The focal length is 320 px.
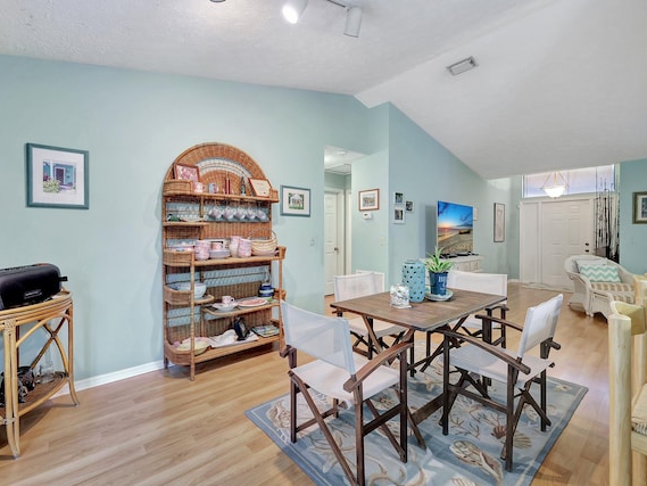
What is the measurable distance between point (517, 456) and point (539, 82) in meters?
3.79

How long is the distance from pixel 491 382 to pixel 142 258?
2894 mm

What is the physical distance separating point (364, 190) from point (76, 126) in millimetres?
3320

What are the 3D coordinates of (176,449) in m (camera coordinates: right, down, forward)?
(-0.80, 1.12, 1.73)

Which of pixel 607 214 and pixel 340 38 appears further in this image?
pixel 607 214

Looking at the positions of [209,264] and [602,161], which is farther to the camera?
[602,161]

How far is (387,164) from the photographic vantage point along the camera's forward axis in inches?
170

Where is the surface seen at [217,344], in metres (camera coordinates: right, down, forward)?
(-0.92, 0.87, 2.76)

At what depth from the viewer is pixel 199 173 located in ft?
9.21

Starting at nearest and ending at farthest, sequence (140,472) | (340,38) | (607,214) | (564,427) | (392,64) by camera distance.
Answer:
(140,472)
(564,427)
(340,38)
(392,64)
(607,214)

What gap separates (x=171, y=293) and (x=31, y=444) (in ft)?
3.78

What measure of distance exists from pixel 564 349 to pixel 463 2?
3203mm

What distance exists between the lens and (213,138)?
292 cm

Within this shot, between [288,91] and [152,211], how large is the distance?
1.86 meters

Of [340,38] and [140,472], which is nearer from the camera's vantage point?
[140,472]

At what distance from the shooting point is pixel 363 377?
1.36 meters

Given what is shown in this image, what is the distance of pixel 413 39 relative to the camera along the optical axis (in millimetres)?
2741

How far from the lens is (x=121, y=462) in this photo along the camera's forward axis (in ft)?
5.34

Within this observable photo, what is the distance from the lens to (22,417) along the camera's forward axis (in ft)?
6.62

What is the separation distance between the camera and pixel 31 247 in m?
2.14

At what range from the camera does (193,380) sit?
98.7 inches

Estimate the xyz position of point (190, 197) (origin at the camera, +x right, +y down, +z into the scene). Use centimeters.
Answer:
(-117, -40, 279)

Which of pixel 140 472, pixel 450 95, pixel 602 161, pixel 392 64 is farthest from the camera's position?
pixel 602 161
